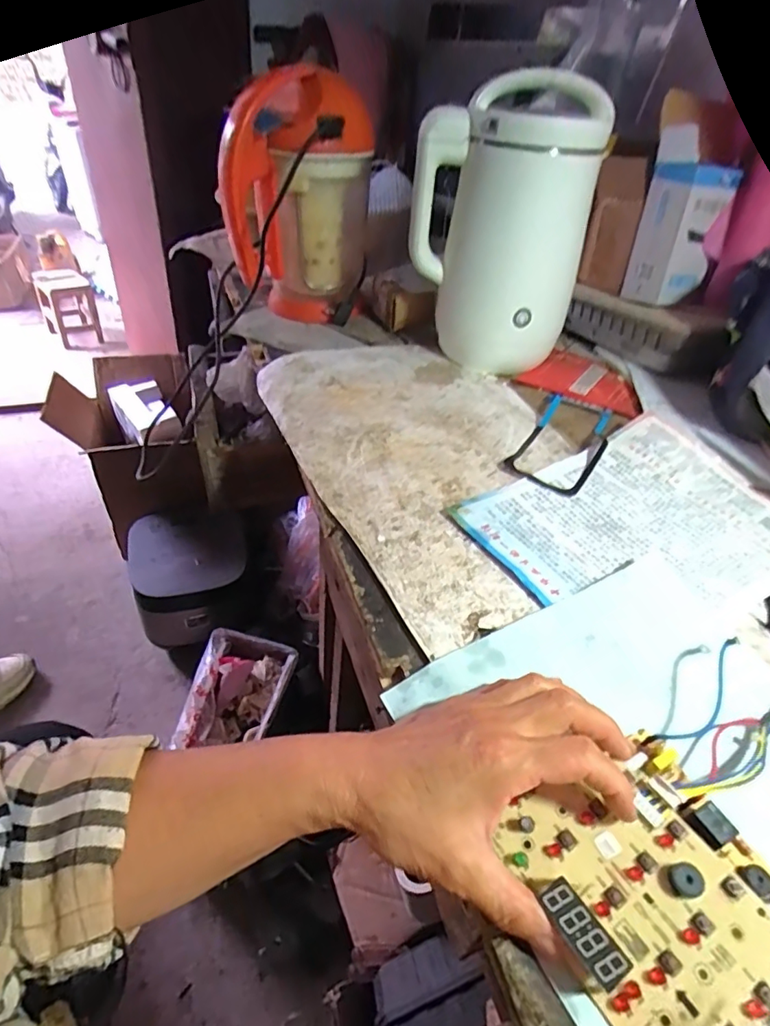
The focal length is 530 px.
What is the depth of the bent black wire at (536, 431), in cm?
57.4
